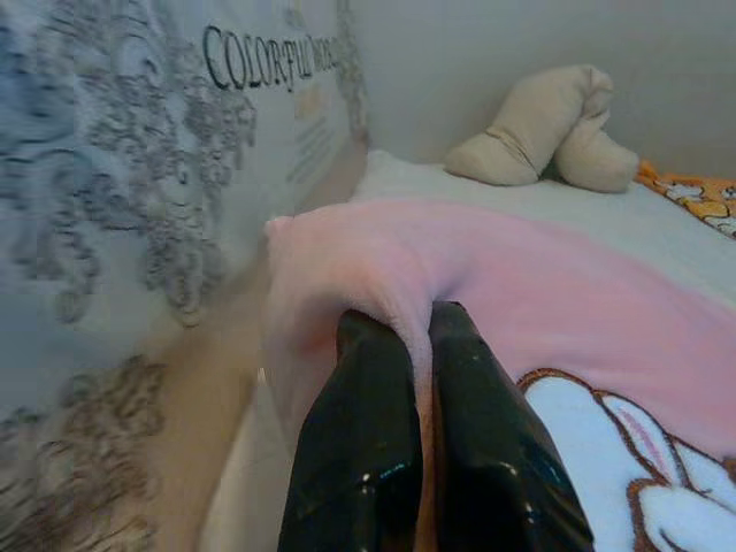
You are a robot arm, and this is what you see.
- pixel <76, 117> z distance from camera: 24.1 cm
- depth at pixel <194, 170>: 36.3 cm
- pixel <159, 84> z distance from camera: 31.6 cm
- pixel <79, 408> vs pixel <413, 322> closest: pixel <413, 322>
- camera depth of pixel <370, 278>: 8.6 cm
